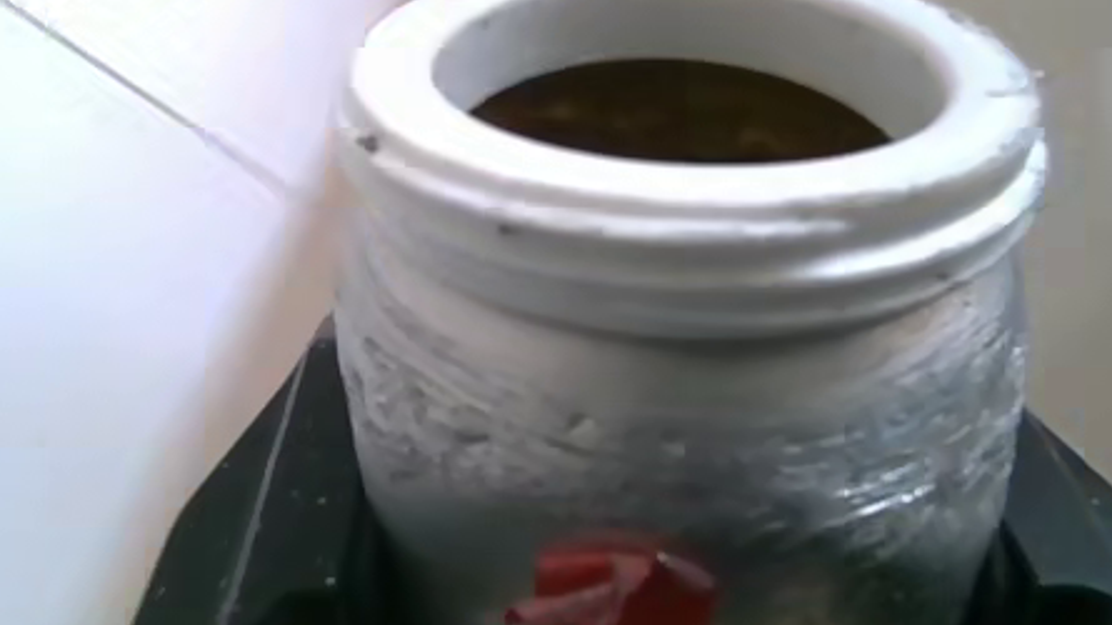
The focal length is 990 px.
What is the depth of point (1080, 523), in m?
0.064
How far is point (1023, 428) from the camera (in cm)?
7.2
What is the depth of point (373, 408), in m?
0.062
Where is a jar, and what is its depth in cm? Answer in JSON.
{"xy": [738, 366], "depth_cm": 5.3}
